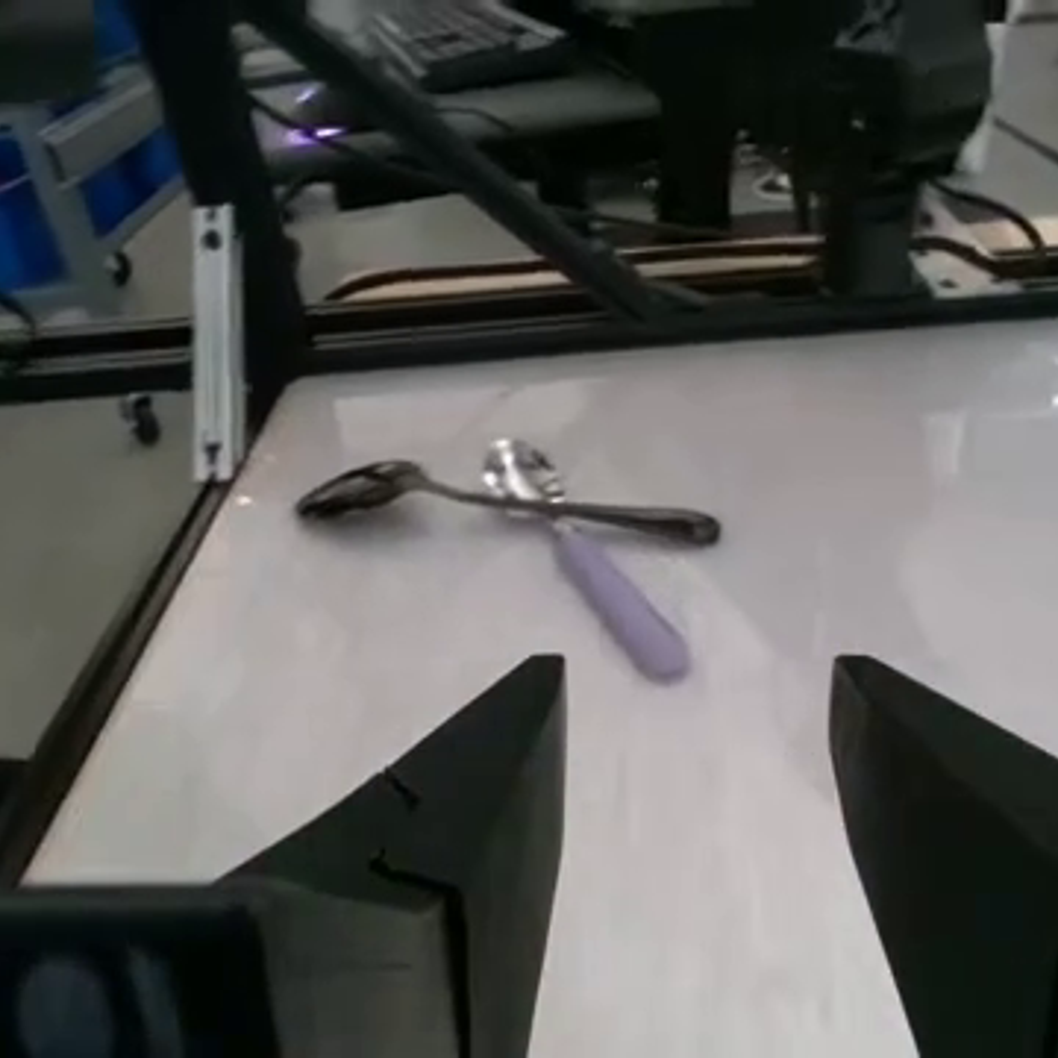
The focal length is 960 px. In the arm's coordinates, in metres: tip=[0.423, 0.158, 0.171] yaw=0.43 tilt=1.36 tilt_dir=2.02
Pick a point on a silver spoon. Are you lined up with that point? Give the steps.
Silver spoon: at (539, 480)
Where the gripper would land if it went straight down: below the image
Gap right in the image ≈ -0.064 m
Gap up in the image ≈ 0.330 m
Image right, in the arm's axes = (cos(yaw), sin(yaw)) = (cos(0.43), sin(0.43)) = (0.909, 0.417)
Image up, in the arm's axes = (-sin(yaw), cos(yaw)) = (-0.417, 0.909)
Move = gap right * image right + gap up * image up = -0.064 * (0.909, 0.417) + 0.330 * (-0.417, 0.909) = (-0.196, 0.273) m
Target = tip + move = (0.423, 0.158) + (-0.196, 0.273) = (0.227, 0.431) m
Length of the move = sqrt((-0.196)^2 + 0.273^2) = 0.336 m
Lined up (within 0.02 m)? 0.336 >= 0.02, so no
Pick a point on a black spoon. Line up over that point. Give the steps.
Black spoon: at (351, 492)
Where the gripper would land if it went straight down: below the image
Gap right in the image ≈ -0.152 m
Gap up in the image ≈ 0.316 m
Image right, in the arm's axes = (cos(yaw), sin(yaw)) = (cos(0.43), sin(0.43)) = (0.909, 0.417)
Image up, in the arm's axes = (-sin(yaw), cos(yaw)) = (-0.417, 0.909)
Move = gap right * image right + gap up * image up = -0.152 * (0.909, 0.417) + 0.316 * (-0.417, 0.909) = (-0.270, 0.224) m
Target = tip + move = (0.423, 0.158) + (-0.270, 0.224) = (0.153, 0.382) m
Length of the move = sqrt((-0.270)^2 + 0.224^2) = 0.351 m
Lined up to begin with (within 0.02 m)? 0.351 >= 0.02, so no
